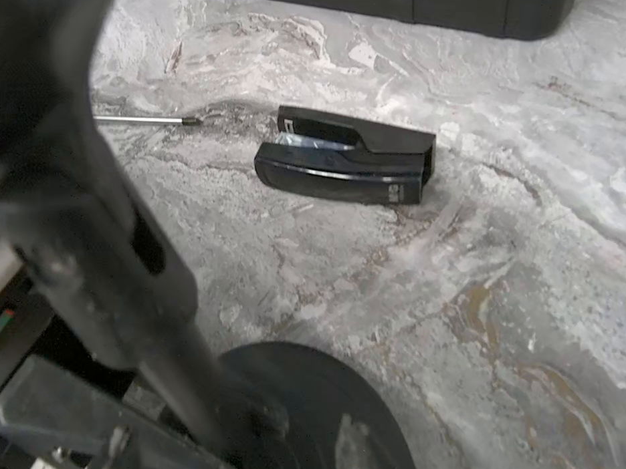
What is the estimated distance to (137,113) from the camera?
15.13 inches

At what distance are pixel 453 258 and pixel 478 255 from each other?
0.040 ft

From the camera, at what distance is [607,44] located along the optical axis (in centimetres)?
33.3

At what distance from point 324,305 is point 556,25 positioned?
257mm

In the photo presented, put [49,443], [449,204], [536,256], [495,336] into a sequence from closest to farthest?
[49,443]
[495,336]
[536,256]
[449,204]

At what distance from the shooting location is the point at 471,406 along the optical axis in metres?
0.207

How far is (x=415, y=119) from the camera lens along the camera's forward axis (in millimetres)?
318

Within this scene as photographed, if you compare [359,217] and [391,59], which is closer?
[359,217]

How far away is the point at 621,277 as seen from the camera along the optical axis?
233 mm

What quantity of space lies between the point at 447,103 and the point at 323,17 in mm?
170

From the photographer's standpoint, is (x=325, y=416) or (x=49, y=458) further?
(x=325, y=416)

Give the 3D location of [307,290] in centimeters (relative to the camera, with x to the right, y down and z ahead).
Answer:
(-0.5, 2.7, 25.1)

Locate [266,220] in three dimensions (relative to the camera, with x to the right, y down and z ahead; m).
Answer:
(-0.032, -0.009, 0.285)

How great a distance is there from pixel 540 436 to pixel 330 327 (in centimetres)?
9.2

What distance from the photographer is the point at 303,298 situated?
248 millimetres

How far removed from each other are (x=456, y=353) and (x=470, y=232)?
66mm

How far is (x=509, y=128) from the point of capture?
0.983 feet

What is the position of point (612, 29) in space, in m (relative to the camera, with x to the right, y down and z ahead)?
(0.206, -0.135, 0.341)

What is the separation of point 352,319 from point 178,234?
4.97 inches

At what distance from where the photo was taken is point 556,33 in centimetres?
34.8

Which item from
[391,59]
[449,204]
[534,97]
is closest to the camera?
[449,204]

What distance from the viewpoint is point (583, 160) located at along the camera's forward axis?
0.905 feet

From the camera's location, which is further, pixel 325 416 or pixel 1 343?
pixel 325 416
